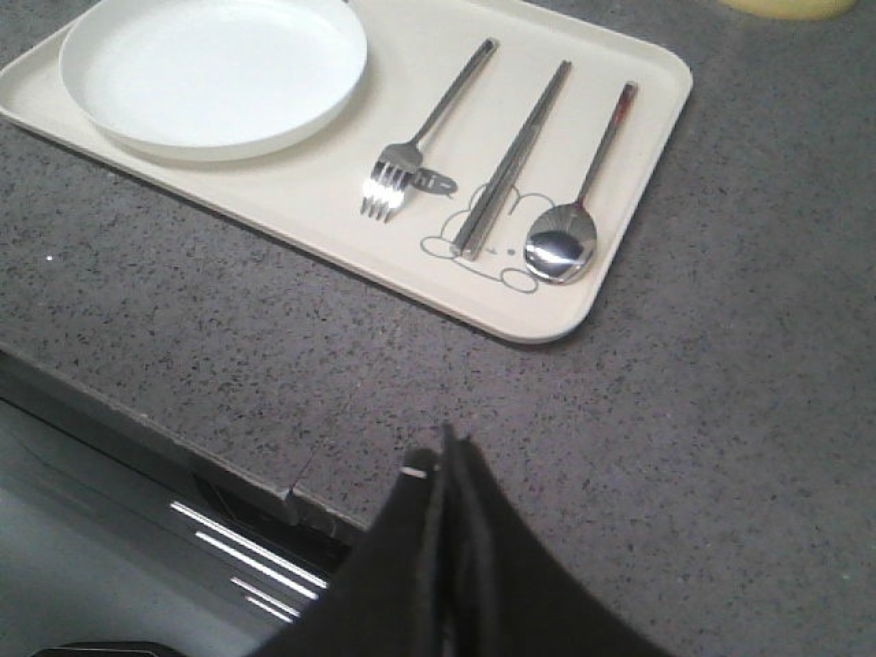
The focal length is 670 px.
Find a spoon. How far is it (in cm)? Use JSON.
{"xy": [561, 238], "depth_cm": 36.0}
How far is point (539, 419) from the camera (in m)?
0.31
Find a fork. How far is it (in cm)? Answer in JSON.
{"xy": [400, 160], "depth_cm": 38.7}
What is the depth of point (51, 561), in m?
1.00
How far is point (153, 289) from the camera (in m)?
0.34
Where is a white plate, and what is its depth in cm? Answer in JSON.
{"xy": [208, 81], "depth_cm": 43.3}
